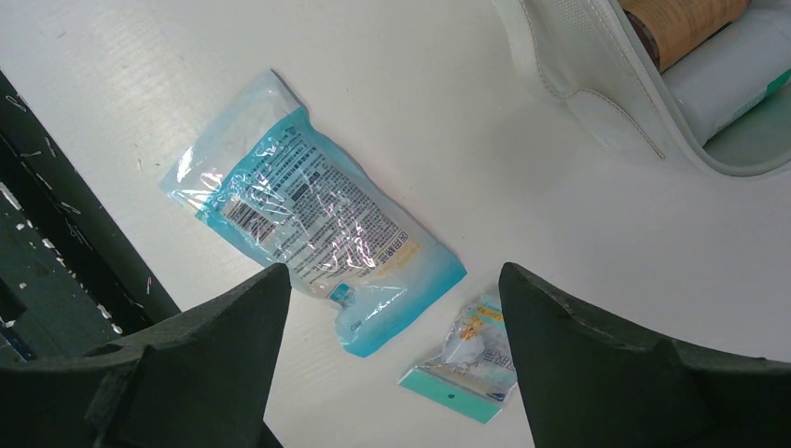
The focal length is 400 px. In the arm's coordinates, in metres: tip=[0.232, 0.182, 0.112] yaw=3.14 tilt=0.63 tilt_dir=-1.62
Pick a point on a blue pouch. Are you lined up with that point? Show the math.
Blue pouch: pixel (308, 224)
Spot straight below the gripper: (389, 210)
Error right in the picture ~ -0.048 m
Error up in the picture ~ -0.006 m
Picture right, in the arm's axes = (cos(yaw), sin(yaw)) = (cos(3.14), sin(3.14)) = (-1.000, 0.002)
Picture up, in the arm's axes = (-sin(yaw), cos(yaw)) = (-0.002, -1.000)
Move = error right * picture right + error up * picture up = -0.048 * (-1.000, 0.002) + (-0.006) * (-0.002, -1.000) = (0.048, 0.006) m
New position = tip + move = (0.232, 0.182) + (0.048, 0.006) = (0.280, 0.188) m
Distance to move = sqrt(0.048**2 + 0.006**2) = 0.048 m
Lined up (within 0.02 m)? 0.048 >= 0.02, so no
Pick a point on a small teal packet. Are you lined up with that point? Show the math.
Small teal packet: pixel (466, 359)
Spot straight below the gripper: (389, 210)
Error right in the picture ~ 0.050 m
Error up in the picture ~ -0.099 m
Picture right, in the arm's axes = (cos(yaw), sin(yaw)) = (cos(3.14), sin(3.14)) = (-1.000, 0.002)
Picture up, in the arm's axes = (-sin(yaw), cos(yaw)) = (-0.002, -1.000)
Move = error right * picture right + error up * picture up = 0.050 * (-1.000, 0.002) + (-0.099) * (-0.002, -1.000) = (-0.050, 0.099) m
New position = tip + move = (0.232, 0.182) + (-0.050, 0.099) = (0.182, 0.281) m
Distance to move = sqrt((-0.050)**2 + 0.099**2) = 0.111 m
Lined up (within 0.02 m)? 0.111 >= 0.02, so no
